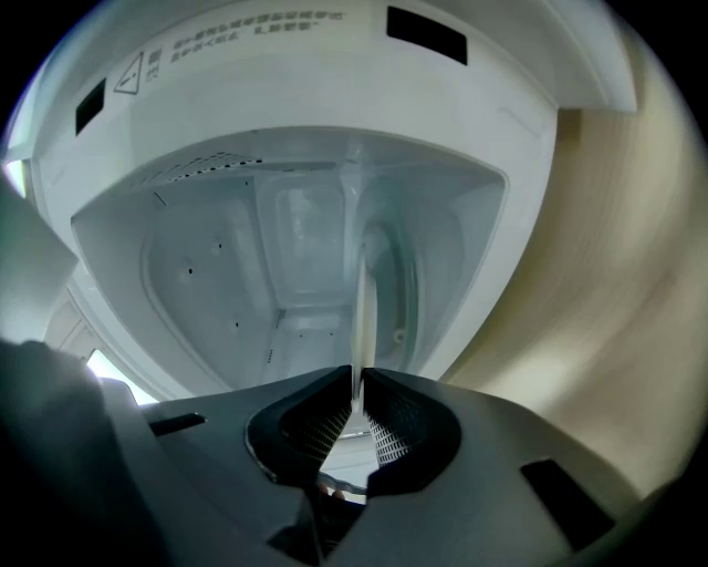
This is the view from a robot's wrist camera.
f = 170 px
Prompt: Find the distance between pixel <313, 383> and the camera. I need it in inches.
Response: 3.0

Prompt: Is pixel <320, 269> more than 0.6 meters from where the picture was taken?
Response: No.

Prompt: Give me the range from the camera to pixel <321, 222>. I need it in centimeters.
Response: 28.1

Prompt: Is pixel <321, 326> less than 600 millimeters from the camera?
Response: Yes.

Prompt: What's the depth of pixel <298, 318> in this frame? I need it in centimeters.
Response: 34.3

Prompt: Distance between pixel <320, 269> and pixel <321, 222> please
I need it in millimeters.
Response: 98

